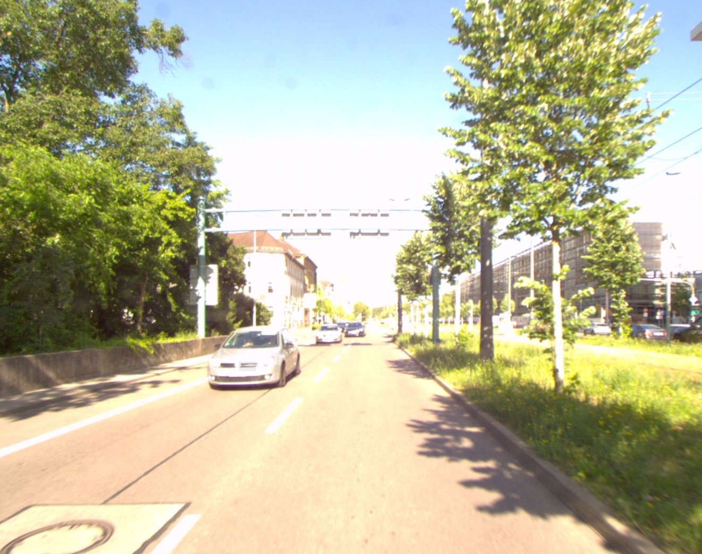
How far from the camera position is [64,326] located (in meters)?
15.3

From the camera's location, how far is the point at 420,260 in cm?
2764

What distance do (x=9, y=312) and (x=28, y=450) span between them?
903 cm

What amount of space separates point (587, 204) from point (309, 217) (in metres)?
16.5

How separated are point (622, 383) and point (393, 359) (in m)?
11.9

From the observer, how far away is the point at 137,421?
8423mm

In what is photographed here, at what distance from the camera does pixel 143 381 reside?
1378 centimetres

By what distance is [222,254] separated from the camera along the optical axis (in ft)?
107

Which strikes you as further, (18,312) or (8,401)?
(18,312)

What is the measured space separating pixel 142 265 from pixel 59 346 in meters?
5.95

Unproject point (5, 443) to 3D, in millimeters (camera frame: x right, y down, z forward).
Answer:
(-5091, 2478, 7122)

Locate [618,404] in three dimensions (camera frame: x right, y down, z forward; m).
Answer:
(4.15, 1.98, 7.18)

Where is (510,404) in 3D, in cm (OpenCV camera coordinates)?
(242, 194, 708)

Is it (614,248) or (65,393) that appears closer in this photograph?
(65,393)

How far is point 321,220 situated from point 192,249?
760 cm

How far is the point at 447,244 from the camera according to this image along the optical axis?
17.7 meters

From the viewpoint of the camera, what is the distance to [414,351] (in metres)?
21.0

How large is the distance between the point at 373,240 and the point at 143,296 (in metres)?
11.7

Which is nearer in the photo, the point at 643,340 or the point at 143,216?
the point at 143,216

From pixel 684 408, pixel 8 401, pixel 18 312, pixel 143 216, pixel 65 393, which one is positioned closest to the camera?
pixel 684 408

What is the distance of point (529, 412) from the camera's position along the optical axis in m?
6.27

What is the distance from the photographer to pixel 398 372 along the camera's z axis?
1509cm

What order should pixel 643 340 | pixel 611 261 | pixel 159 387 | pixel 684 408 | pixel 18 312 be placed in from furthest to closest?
pixel 611 261 → pixel 643 340 → pixel 18 312 → pixel 159 387 → pixel 684 408
